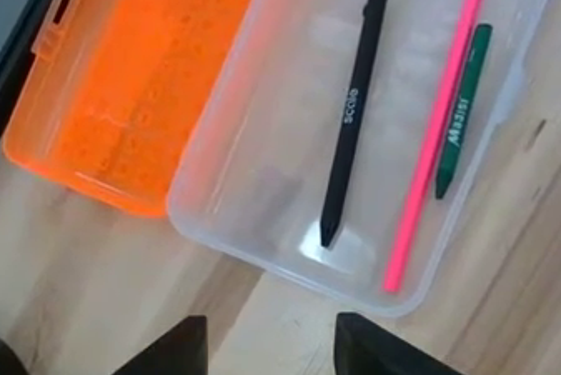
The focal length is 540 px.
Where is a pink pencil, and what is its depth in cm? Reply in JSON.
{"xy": [433, 134], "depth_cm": 26.0}
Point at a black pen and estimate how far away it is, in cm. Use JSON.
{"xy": [353, 109], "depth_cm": 27.4}
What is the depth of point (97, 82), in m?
0.355
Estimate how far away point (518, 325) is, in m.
0.238
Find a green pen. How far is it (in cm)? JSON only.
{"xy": [463, 109], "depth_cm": 25.5}
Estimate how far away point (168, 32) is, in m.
0.340
